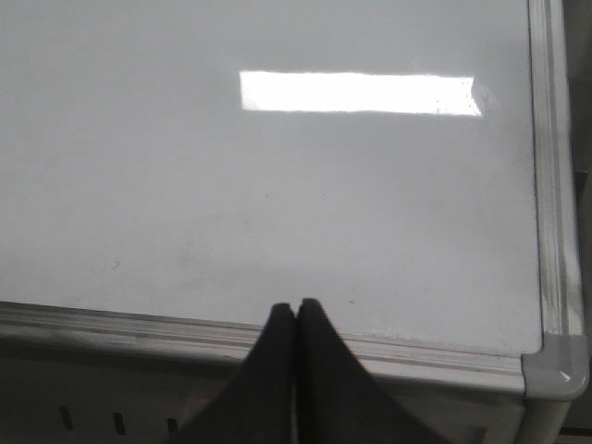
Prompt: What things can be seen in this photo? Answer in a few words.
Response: A whiteboard and a dark gripper

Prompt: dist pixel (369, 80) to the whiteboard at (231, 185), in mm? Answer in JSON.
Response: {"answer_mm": 105}

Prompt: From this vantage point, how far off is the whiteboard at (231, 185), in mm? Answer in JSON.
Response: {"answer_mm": 262}

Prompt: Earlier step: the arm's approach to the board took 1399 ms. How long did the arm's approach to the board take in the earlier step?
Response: 1399 ms

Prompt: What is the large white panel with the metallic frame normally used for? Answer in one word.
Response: Writing

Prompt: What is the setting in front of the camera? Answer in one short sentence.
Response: The camera faces a blank, glossy white board with a grey frame.

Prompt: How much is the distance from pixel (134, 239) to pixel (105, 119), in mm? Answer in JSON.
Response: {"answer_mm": 78}

